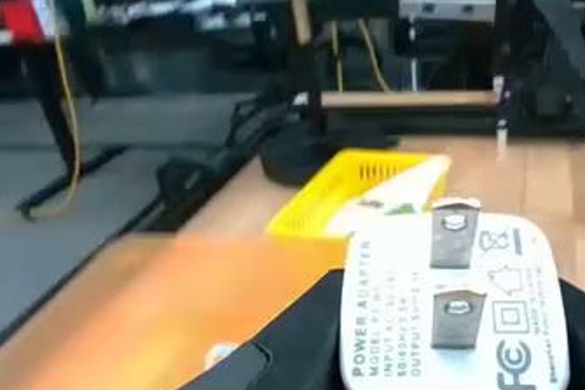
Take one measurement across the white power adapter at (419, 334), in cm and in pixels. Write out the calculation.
Real size ≈ 3.1 cm
Endpoints: (341, 334), (564, 334)
Apparent size = 564 - 341 = 223 px
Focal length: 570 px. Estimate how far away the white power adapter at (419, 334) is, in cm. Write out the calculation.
Depth = focal length * real size / apparent size = 570 * 3.1 / 223 = 7.9 cm
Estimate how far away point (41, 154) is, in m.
3.38
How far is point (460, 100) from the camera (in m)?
0.80
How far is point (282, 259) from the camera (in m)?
0.42
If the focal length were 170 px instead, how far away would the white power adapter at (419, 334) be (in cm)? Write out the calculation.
Depth = focal length * real size / apparent size = 170 * 3.1 / 223 = 2.4 cm
